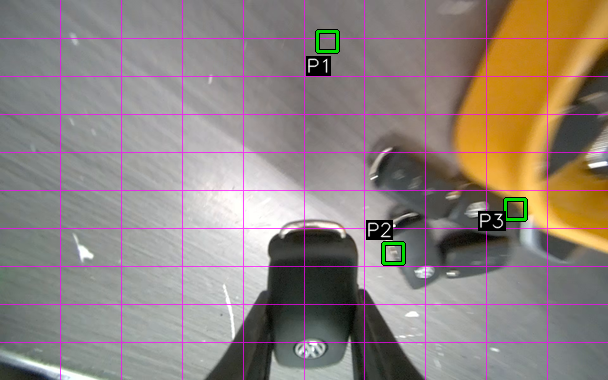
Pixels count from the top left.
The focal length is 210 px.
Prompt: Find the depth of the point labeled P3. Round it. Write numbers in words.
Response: sixteen centimetres

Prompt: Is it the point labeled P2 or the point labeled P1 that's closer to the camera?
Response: the point labeled P1

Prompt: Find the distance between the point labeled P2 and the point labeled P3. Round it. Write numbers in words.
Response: ten centimetres

